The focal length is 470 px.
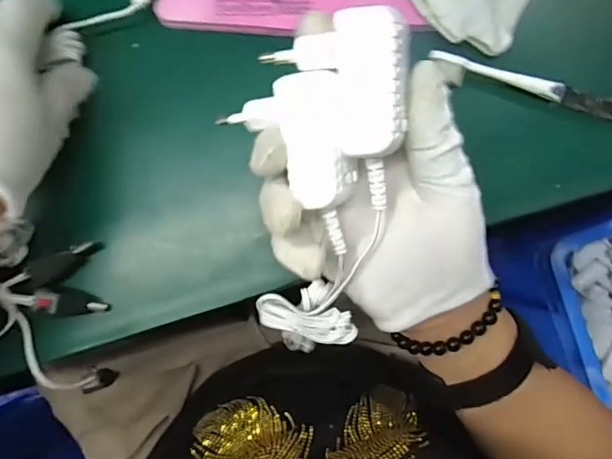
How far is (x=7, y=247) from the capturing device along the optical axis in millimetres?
288

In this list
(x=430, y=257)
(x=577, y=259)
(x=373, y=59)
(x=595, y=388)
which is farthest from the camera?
(x=577, y=259)

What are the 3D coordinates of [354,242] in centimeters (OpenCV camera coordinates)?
(2.6, 0.7, 24.8)

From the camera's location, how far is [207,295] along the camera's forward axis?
0.305m

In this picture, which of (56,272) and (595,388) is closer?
(56,272)

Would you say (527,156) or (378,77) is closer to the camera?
(378,77)

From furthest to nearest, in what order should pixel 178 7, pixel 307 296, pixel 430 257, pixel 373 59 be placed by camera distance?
pixel 178 7 → pixel 307 296 → pixel 430 257 → pixel 373 59

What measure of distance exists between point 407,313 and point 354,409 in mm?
116

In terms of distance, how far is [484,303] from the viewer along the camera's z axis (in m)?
0.253

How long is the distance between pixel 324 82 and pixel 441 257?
96 millimetres

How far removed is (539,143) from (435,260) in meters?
0.143

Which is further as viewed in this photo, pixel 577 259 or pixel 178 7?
pixel 577 259

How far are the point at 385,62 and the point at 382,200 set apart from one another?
61 mm

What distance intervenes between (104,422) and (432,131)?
1.365 feet

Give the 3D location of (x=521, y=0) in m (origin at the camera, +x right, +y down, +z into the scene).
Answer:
(0.141, -0.149, 0.312)

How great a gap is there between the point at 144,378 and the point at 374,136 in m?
0.372

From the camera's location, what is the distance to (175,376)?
0.463m

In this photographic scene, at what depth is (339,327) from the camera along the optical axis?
9.31 inches

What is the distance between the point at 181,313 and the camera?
0.999 ft

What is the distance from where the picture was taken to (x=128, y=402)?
0.454 metres

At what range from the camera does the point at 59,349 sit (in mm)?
300

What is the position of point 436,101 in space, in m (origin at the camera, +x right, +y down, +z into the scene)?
(0.057, -0.055, 0.205)

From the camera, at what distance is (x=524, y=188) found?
311mm
